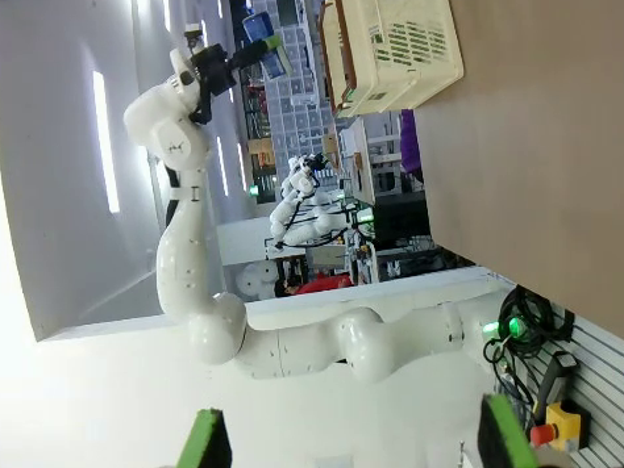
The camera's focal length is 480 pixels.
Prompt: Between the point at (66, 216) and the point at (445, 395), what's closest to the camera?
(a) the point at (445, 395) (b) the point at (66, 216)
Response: a

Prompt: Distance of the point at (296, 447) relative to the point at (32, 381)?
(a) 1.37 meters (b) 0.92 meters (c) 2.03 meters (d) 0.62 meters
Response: a

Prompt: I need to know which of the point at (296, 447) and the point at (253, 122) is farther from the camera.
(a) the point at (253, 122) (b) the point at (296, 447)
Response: a

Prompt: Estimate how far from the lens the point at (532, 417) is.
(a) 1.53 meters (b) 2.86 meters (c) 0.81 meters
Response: c

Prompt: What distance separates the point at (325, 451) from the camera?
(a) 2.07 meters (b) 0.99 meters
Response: a

